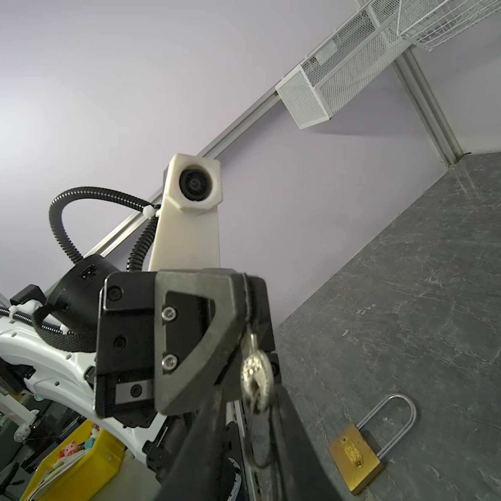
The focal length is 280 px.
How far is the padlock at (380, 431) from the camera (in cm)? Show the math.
Physical size ≈ 11.7 cm
Endpoints: (340, 472), (411, 401)
Size in pixels = √((411 - 340)² + (472 - 401)²) = 100 px
Distance from the camera = focal length × physical size / size in pixels = 280 × 11.7 / 100 = 32.8 cm
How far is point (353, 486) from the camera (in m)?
0.307
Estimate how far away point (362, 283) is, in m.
0.569
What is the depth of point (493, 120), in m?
0.582
